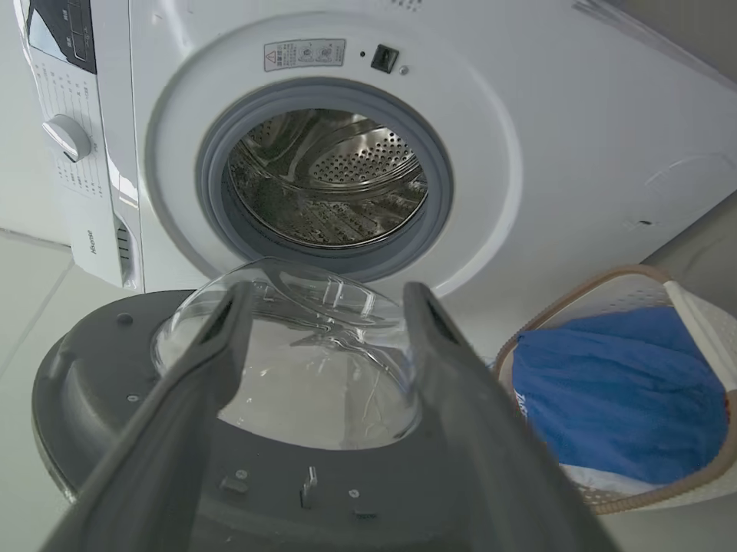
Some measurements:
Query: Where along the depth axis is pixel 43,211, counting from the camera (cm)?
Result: around 105.8 centimeters
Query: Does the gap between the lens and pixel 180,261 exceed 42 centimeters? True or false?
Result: true
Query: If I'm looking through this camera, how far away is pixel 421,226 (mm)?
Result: around 557 millimeters
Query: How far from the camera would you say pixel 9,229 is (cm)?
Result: around 109.6 centimeters
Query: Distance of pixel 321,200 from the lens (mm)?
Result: around 922 millimeters
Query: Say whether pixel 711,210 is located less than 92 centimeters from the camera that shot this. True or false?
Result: true
